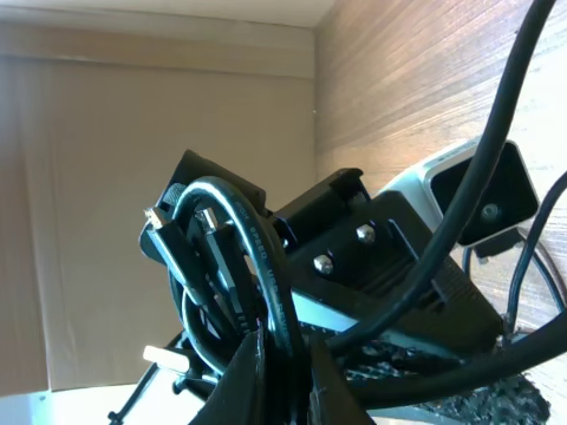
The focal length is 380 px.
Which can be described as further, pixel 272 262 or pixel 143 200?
pixel 143 200

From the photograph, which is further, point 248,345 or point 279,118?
point 279,118

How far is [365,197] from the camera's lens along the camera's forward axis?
0.181 m

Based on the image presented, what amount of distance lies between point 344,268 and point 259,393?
0.089 meters

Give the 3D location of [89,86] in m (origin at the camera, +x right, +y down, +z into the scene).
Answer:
(-0.389, -0.252, 0.766)

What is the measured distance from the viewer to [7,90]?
73.8cm

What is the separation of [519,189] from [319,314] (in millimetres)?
115

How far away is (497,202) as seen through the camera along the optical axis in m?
0.179

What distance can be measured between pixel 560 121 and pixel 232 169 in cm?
64.2

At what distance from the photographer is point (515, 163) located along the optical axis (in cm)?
17.3

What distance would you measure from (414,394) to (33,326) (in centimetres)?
92.2

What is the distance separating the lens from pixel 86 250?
804 millimetres

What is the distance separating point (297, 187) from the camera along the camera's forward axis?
880 millimetres

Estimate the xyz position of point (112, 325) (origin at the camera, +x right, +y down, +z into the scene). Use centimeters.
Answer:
(-37.1, 24.5, 83.4)

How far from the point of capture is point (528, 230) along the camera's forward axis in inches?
12.97

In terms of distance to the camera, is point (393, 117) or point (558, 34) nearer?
point (558, 34)

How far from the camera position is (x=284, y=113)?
33.59 inches
